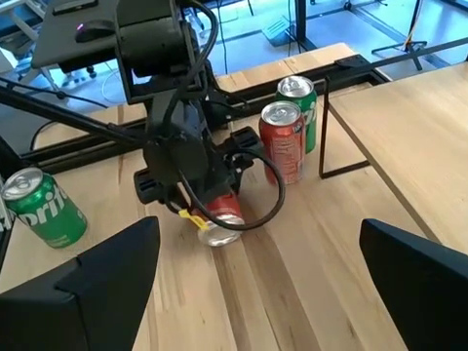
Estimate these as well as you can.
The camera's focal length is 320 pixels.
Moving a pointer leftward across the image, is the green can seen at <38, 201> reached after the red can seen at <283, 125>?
Yes.
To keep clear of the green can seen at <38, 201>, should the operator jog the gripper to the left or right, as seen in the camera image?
Right.
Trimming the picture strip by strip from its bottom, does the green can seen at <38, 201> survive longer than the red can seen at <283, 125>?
No.
